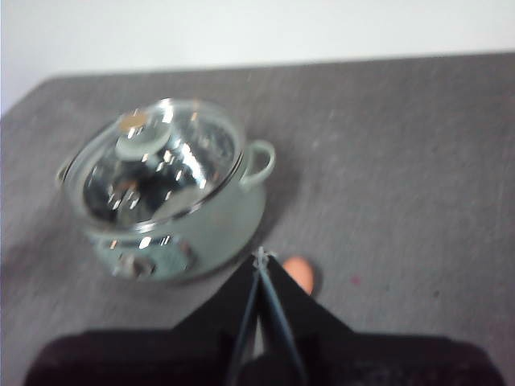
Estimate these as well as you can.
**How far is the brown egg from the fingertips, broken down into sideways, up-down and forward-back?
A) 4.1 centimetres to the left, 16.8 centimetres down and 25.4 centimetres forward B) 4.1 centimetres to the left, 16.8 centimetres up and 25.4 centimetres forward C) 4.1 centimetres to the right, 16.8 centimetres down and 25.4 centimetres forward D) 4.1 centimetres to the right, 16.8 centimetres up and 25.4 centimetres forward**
C

